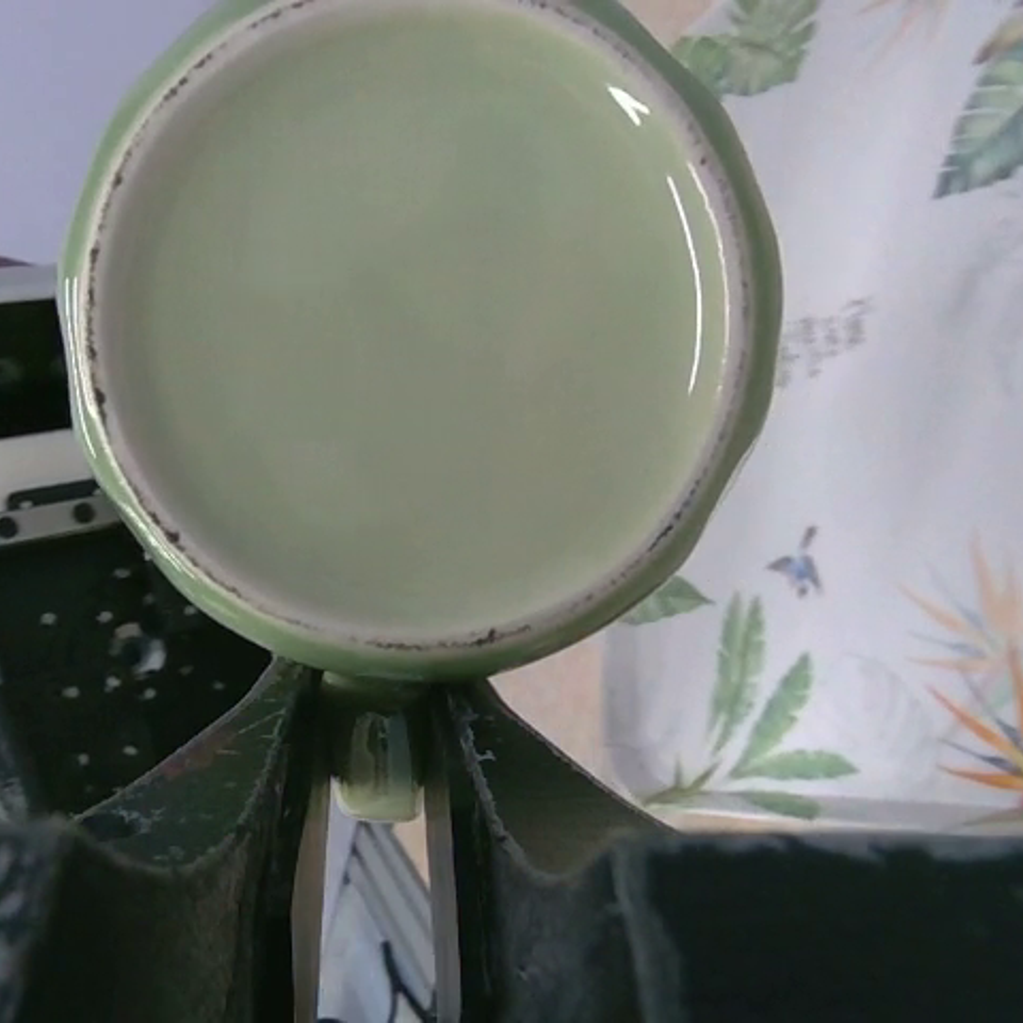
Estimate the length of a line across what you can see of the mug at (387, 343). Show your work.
Physical span: about 7.5 cm
Opposite edges: (67, 343), (776, 343)
Span in pixels = 776 - 67 = 709 px
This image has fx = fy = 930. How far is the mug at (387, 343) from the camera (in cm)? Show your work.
Distance from the camera = focal length * physical span / span in pixels = 930 * 7.5 / 709 = 9.8 cm
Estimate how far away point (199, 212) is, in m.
0.10
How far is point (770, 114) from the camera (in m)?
0.49
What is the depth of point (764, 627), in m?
0.42
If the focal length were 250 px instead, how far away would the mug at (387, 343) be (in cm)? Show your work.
Distance from the camera = focal length * physical span / span in pixels = 250 * 7.5 / 709 = 2.6 cm
